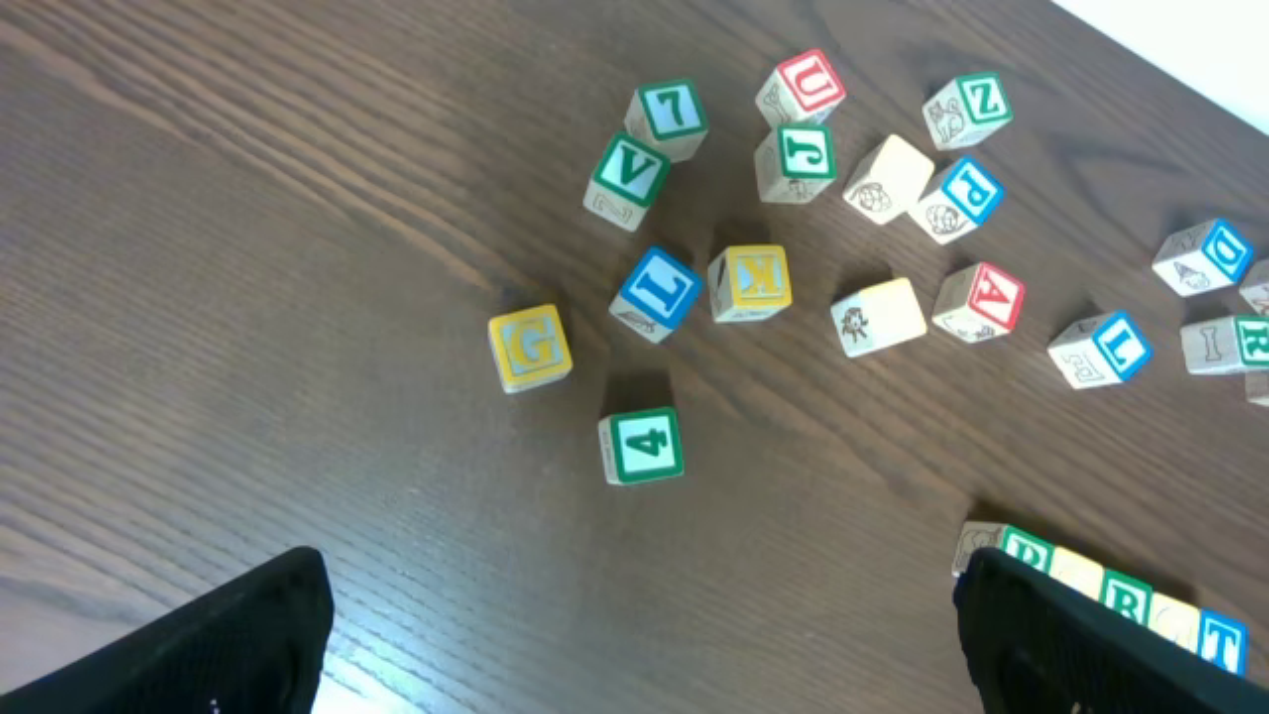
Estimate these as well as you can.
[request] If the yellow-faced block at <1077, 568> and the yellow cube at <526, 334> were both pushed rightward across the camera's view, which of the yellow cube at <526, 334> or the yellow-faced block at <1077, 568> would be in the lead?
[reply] the yellow-faced block
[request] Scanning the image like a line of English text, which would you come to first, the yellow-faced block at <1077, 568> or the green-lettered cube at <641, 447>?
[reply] the green-lettered cube
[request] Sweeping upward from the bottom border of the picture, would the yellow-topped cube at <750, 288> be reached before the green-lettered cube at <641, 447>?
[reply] no
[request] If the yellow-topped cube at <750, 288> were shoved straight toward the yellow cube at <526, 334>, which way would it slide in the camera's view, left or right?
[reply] left
